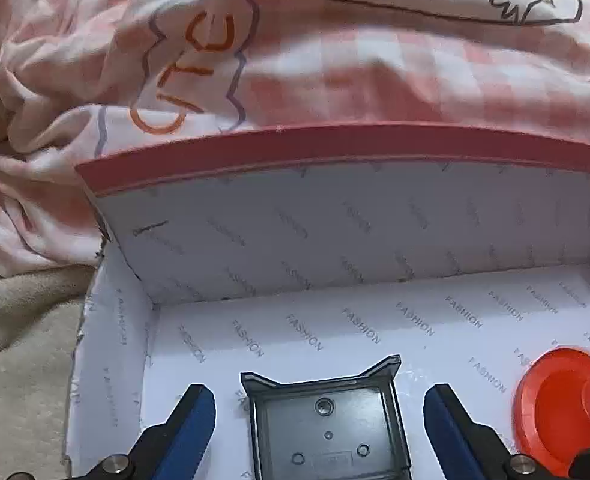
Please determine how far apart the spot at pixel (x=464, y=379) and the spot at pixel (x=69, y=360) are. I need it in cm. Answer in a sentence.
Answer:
It comes to 19.4 cm.
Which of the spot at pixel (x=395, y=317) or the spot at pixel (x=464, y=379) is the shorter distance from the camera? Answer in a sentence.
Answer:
Pretty sure it's the spot at pixel (x=464, y=379).
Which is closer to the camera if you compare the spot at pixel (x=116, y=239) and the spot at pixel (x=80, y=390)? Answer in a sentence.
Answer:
That would be the spot at pixel (x=80, y=390).
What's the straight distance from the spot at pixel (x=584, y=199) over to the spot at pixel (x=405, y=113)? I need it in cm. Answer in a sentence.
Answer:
That's roughly 10.3 cm.
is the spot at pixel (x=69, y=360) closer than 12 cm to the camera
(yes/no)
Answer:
no
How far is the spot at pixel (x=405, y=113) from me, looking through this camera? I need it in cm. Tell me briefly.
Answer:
15.5 cm from the camera.
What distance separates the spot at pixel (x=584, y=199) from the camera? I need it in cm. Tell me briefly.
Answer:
Somewhere near 14.5 cm.
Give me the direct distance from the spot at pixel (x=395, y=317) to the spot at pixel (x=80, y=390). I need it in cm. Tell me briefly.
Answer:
~13.9 cm
